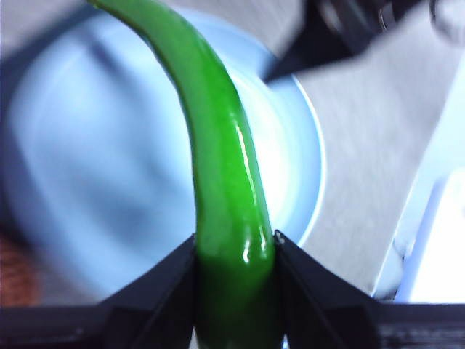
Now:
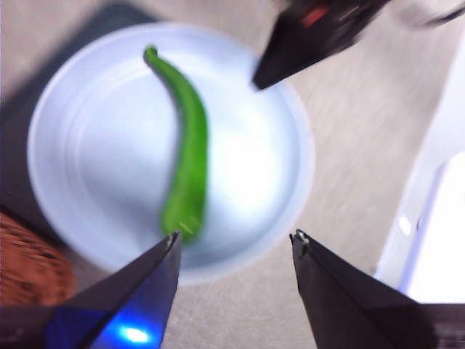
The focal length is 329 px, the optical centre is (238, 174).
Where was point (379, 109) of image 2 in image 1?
[381, 120]
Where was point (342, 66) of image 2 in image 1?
[346, 73]
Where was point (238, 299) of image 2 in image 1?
hidden
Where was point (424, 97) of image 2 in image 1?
[425, 111]
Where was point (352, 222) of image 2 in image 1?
[350, 234]
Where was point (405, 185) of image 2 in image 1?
[404, 200]
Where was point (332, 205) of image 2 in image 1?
[330, 215]
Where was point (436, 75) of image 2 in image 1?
[437, 91]
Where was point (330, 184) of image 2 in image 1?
[330, 193]
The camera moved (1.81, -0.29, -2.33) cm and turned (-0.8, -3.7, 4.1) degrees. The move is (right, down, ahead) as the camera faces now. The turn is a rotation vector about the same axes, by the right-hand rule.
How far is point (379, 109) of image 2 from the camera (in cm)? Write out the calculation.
In image 1: (381, 120)
Lens distortion: small
With the camera's turn undone = (381, 120) rotated by (0.8, 3.7, -4.1) degrees = (403, 102)
Disparity in x = 403 − 379 = 24 px
Pixels from centre = 403 − 238 = 165 px
Depth = (focal length × move right − pixels from centre × move ahead) / disparity = (329 × 1.81 − 165 × (-2.33)) / 24 = (595.49 − (-384.45)) / 24 = 979.94 / 24 = 40.8 cm
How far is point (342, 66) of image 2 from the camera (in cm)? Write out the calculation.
In image 1: (346, 73)
Lens distortion: small
With the camera's turn undone = (346, 73) rotated by (0.8, 3.7, -4.1) degrees = (363, 57)
Disparity in x = 363 − 342 = 21 px
Pixels from centre = 363 − 238 = 125 px
Depth = (focal length × move right − pixels from centre × move ahead) / disparity = (329 × 1.81 − 125 × (-2.33)) / 21 = (595.49 − (-291.25)) / 21 = 886.74 / 21 = 42.2 cm
